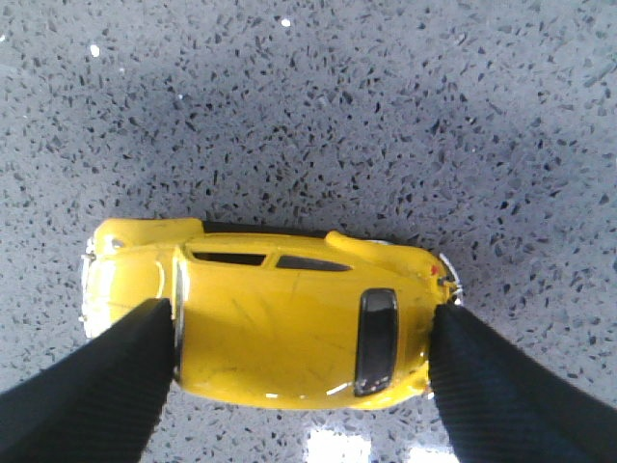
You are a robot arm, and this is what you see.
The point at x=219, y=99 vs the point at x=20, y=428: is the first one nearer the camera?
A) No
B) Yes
A) No
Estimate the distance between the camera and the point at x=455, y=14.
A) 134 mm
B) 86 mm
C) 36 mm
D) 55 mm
A) 134 mm
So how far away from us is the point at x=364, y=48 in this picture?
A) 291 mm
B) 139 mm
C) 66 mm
B) 139 mm
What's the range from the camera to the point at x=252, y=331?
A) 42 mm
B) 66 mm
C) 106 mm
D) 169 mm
C) 106 mm
